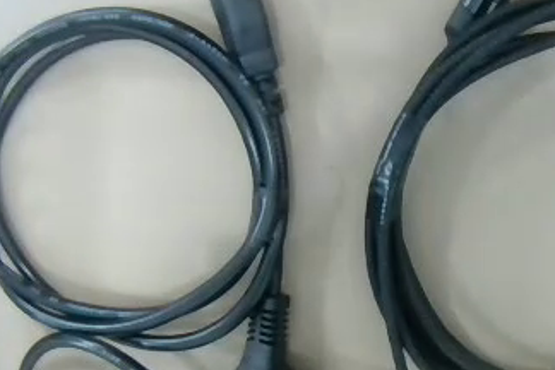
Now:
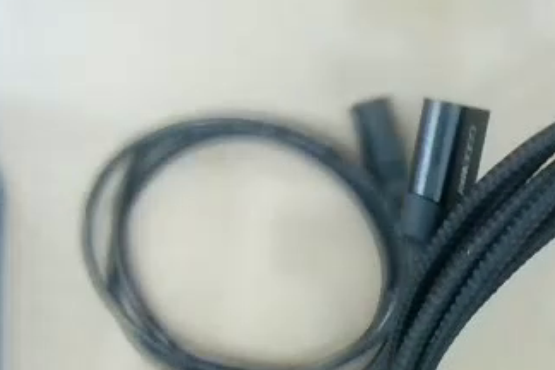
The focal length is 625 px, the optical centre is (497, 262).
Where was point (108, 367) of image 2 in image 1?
out of view
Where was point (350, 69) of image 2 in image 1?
out of view
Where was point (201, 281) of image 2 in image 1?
[72, 213]
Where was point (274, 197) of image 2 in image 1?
[137, 101]
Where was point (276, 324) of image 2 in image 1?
[153, 251]
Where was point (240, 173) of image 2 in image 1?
[101, 81]
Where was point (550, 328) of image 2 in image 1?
[475, 218]
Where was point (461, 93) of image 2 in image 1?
out of view
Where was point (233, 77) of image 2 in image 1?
out of view
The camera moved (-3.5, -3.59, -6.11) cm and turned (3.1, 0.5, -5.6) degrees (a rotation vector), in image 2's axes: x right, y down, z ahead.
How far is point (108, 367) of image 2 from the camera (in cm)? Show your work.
Match in image 1: out of view, so can't triangulate
Depth by eye ≈ 28.8 cm
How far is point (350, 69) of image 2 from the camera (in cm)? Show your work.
Match in image 1: out of view, so can't triangulate
Depth by eye ≈ 26.9 cm
